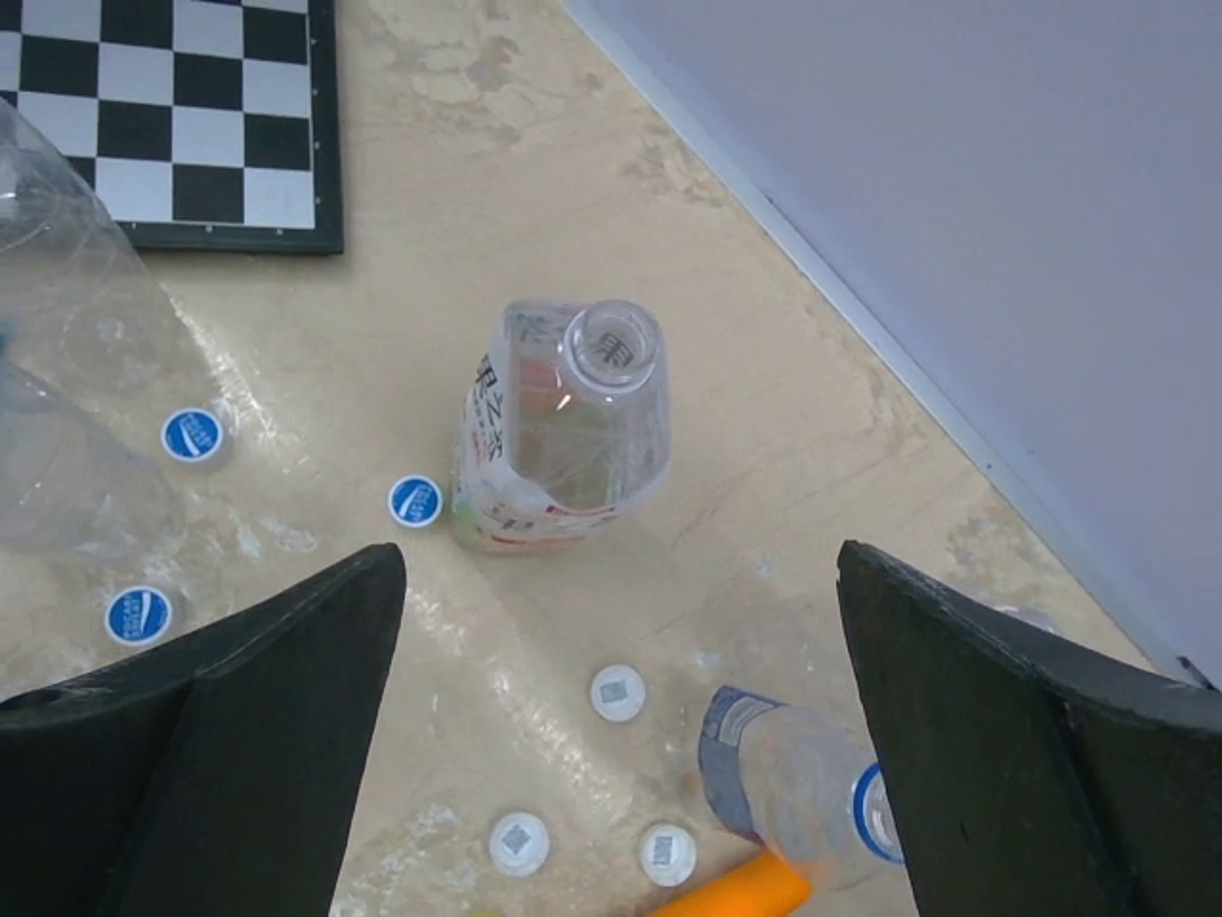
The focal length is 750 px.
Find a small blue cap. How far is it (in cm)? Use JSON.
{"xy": [413, 501], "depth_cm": 40.9}
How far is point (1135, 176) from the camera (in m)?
0.380
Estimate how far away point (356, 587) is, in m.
0.124
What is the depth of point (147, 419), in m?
0.390
